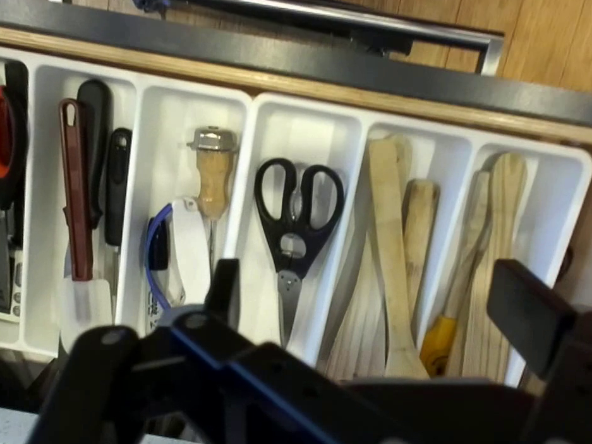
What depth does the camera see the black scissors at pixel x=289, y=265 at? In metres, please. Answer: ~0.439 metres.
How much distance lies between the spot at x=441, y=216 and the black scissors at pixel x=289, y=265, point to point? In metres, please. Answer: ~0.145 metres.
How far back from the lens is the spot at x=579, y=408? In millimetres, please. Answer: ~81 millimetres.
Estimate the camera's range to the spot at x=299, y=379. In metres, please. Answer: ~0.088 metres.
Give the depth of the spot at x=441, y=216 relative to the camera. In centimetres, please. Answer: ~42.0 centimetres.
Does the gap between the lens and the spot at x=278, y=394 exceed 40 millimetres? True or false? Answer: True.
